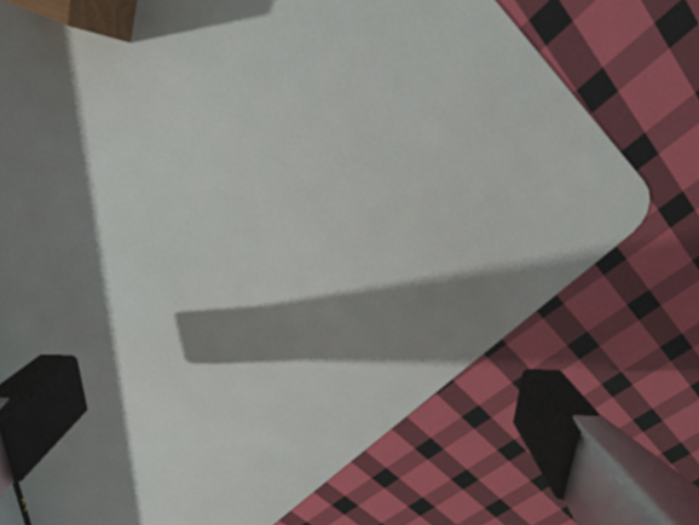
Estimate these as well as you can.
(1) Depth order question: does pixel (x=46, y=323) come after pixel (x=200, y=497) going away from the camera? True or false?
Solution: False.
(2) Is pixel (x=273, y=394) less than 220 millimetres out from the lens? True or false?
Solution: True.
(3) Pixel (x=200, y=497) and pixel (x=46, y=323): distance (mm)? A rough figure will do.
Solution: 80
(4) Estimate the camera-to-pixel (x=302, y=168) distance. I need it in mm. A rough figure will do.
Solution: 101
